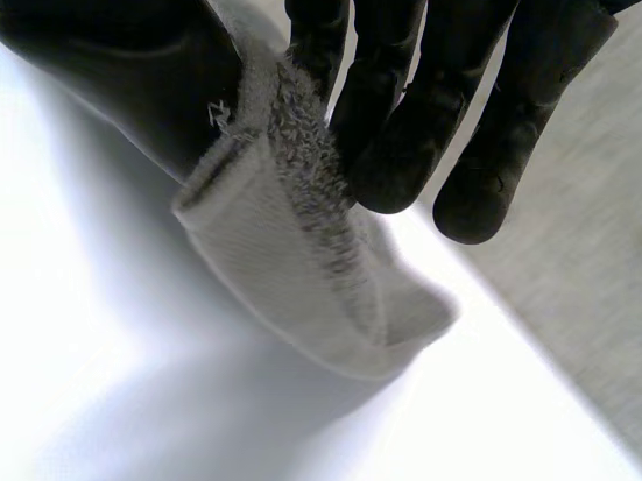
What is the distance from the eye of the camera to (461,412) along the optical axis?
40.2 centimetres

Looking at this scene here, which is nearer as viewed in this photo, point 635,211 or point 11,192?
point 11,192

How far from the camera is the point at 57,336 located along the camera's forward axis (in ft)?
0.99

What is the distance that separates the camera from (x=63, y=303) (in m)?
0.31

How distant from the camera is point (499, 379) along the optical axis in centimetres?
45.2

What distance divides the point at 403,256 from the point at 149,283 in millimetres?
273

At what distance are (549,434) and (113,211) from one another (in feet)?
1.46

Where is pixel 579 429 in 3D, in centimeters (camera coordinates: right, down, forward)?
(26.4, 19.3, 46.0)

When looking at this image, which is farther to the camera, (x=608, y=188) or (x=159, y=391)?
(x=608, y=188)

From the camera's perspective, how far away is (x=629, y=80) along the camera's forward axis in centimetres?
45.0

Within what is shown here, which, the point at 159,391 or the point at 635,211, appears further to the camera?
the point at 635,211

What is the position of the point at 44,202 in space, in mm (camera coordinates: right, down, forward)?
(-211, -29, 352)

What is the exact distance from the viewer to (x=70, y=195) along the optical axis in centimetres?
36.5

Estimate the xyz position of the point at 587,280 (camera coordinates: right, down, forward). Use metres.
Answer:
(0.287, 0.043, 0.488)

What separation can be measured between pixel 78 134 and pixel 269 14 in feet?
1.45

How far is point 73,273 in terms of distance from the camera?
1.084 ft

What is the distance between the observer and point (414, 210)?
1.899 ft

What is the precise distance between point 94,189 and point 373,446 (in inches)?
11.92

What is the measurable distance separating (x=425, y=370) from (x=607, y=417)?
0.24 metres

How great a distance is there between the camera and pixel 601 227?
18.75 inches

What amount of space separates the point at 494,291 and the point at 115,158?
0.44m
